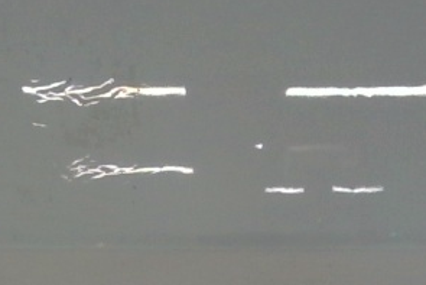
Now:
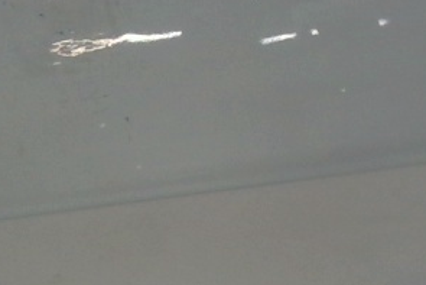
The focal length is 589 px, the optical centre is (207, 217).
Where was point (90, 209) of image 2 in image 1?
[94, 249]
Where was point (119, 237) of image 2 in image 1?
[114, 270]
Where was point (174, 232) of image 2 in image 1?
[157, 271]
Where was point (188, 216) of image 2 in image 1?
[169, 262]
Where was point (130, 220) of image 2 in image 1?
[125, 260]
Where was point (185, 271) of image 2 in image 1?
out of view
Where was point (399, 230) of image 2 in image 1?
out of view
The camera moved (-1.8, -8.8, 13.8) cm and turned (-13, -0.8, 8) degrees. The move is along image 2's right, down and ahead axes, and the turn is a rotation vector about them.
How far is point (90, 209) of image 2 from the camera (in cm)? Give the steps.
Same point in image 1: (94, 249)
Lens distortion: small
Without the rotation = (94, 249) rotated by (13, 0.8, -8) degrees = (98, 130)
Parallax in y = 130 − 209 = -79 px
Pixels from centre = 130 − 217 = -87 px
Depth = (focal length × move down − pixels from centre × move ahead) ÷ parallax = (589 × (-8.8) − (-87) × 13.8) ÷ (-79) = (-5183.2 − (-1200.6)) ÷ (-79) = -3982.6 ÷ (-79) = 50.4 cm
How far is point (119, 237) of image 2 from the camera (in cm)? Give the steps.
Same point in image 1: (114, 270)
Lens distortion: small
Without the rotation = (114, 270) rotated by (13, 0.8, -8) degrees = (121, 148)
Parallax in y = 148 − 237 = -89 px
Pixels from centre = 148 − 217 = -69 px
Depth = (focal length × move down − pixels from centre × move ahead) ÷ parallax = (589 × (-8.8) − (-69) × 13.8) ÷ (-89) = (-5183.2 − (-952.2)) ÷ (-89) = -4231 ÷ (-89) = 47.5 cm
